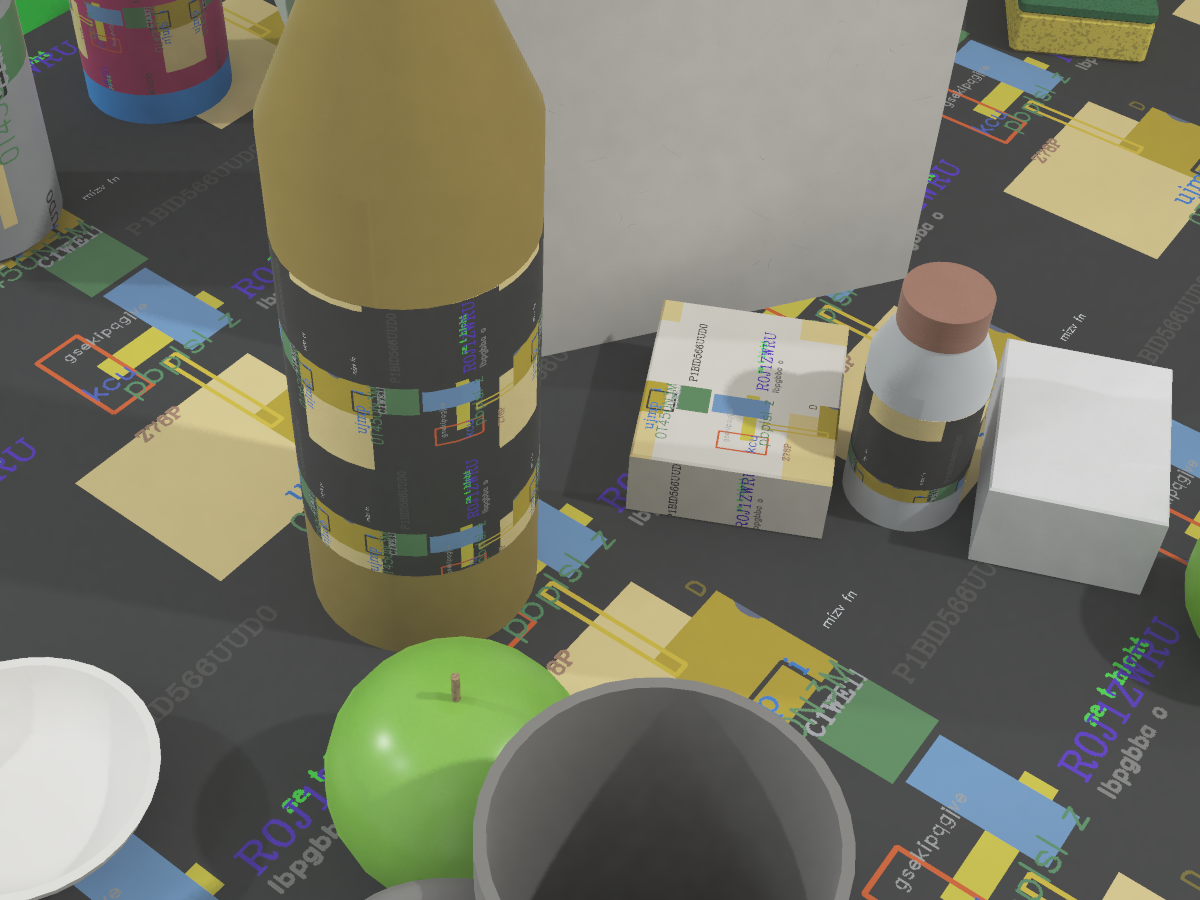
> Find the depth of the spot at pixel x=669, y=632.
56.7 centimetres
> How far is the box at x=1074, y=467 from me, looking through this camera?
57.4 centimetres
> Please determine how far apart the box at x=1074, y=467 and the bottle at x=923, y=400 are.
6.1 centimetres
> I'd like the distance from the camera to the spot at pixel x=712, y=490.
58.8 centimetres
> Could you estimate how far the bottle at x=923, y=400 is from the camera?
55.5 centimetres
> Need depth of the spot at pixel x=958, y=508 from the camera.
61.0 centimetres
